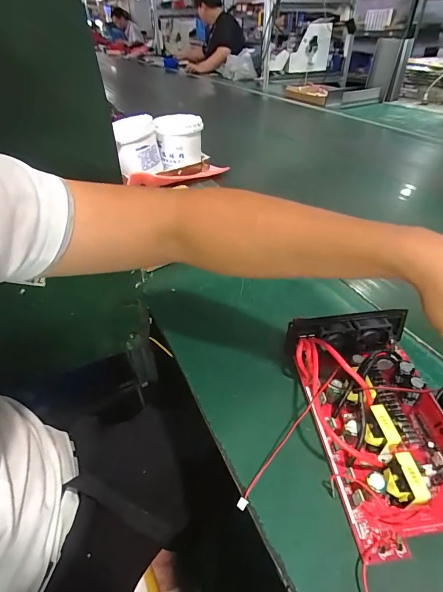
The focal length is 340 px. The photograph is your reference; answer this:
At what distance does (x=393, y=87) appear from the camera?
171.5 cm

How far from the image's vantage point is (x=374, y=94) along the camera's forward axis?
156.5 cm

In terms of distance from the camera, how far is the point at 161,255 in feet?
1.08

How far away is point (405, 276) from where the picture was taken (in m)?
0.25

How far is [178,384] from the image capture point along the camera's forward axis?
68.1 cm

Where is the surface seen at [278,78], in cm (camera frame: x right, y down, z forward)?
(40.2, -154.3, 238.0)

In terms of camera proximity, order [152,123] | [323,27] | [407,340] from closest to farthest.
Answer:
[407,340]
[152,123]
[323,27]

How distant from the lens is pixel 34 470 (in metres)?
0.37

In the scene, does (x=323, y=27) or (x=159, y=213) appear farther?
(x=323, y=27)

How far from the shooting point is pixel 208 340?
446mm

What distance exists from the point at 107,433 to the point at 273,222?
17.35 inches

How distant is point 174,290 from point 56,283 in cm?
16.6

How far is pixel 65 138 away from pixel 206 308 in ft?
0.93

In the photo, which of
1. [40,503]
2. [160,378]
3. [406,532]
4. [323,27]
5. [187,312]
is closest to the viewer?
[406,532]

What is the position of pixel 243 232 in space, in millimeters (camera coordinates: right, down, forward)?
(21, -59, 312)

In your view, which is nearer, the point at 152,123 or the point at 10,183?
the point at 10,183

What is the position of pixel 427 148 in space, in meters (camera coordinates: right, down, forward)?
(0.690, -0.492, 1.124)

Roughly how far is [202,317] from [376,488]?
0.943 feet

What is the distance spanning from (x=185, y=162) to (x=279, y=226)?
623mm

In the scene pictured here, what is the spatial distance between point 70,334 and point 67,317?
0.03 m

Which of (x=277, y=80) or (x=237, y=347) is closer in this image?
(x=237, y=347)

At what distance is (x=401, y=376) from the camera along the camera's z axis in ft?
1.14

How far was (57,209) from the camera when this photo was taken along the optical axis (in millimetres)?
258
